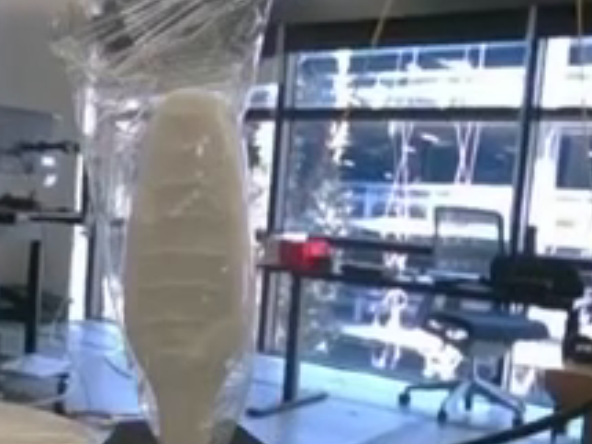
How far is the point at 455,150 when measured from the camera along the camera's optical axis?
15.396 feet

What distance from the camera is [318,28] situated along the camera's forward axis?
5106 mm

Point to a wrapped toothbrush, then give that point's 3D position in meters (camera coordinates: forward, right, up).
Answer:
(183,335), at (0.095, -0.012, -0.012)

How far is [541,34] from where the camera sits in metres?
4.566

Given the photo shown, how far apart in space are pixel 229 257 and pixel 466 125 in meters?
4.669

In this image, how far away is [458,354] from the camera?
4.421 meters

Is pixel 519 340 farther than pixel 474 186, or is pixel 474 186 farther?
pixel 474 186

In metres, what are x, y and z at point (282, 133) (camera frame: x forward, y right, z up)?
(5.151, -0.100, 0.489)

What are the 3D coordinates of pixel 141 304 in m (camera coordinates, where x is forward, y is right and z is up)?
(0.096, -0.017, -0.009)

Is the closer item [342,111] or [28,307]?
[28,307]

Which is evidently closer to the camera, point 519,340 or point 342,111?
point 519,340

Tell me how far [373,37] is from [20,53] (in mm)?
2000

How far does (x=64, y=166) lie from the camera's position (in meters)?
4.632

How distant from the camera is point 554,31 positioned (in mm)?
4531

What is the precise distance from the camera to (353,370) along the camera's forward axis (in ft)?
15.366

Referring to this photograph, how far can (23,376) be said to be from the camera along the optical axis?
13.380 feet

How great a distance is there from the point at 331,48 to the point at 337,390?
1.834 meters

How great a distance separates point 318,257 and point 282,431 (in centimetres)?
91.2
